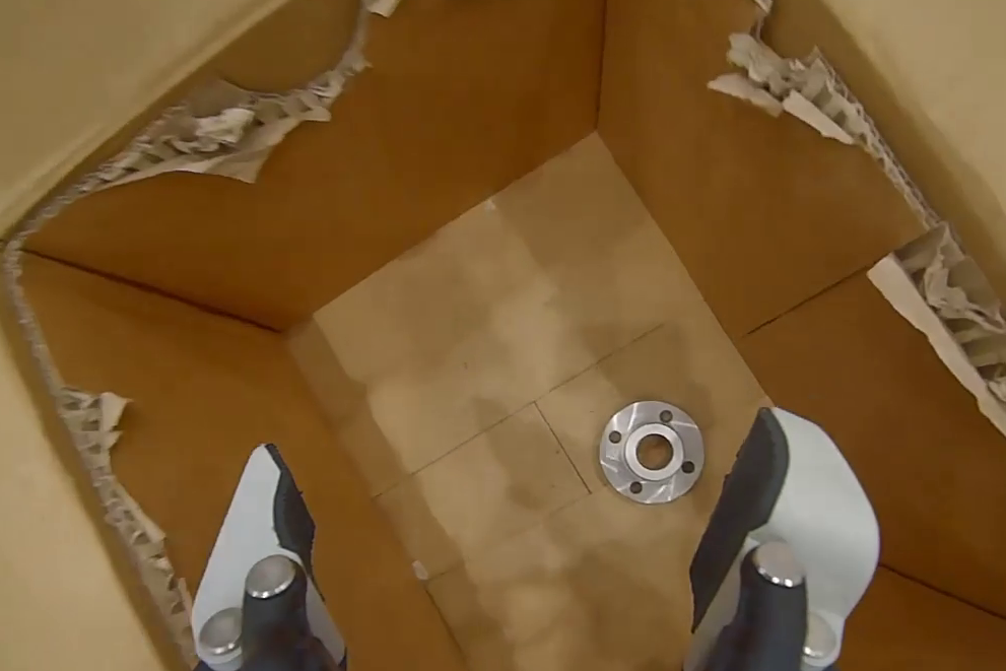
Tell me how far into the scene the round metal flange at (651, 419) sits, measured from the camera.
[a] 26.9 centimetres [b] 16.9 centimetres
[a] 26.9 centimetres
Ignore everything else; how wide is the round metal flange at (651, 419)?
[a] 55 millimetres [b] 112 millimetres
[a] 55 millimetres
